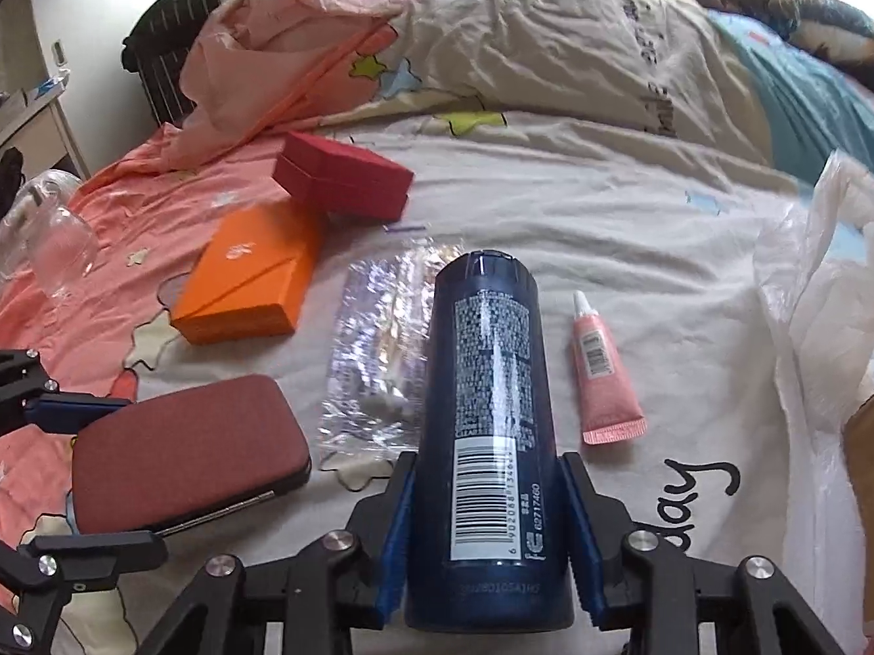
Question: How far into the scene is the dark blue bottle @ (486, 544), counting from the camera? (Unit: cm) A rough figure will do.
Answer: Around 8 centimetres.

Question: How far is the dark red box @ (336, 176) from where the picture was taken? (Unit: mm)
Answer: Roughly 192 millimetres.

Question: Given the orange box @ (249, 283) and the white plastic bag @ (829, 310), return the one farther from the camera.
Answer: The orange box, it's more distant.

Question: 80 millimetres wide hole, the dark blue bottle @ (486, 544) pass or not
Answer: Yes

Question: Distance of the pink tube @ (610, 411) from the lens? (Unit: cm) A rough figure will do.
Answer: 15 centimetres, roughly.

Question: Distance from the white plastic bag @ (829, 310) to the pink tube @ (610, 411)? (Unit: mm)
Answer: About 126 millimetres, straight-line.

